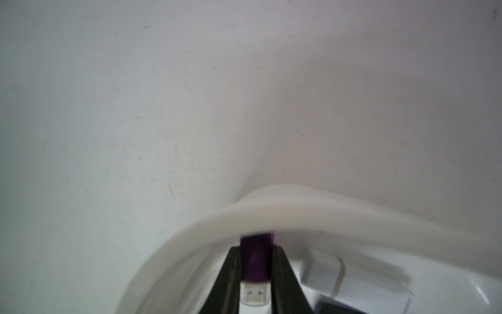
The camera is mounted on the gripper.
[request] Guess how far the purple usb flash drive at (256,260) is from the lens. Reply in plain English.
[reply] The depth is 8.5 centimetres.
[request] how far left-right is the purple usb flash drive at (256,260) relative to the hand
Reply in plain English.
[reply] Just about 0.3 centimetres to the right.
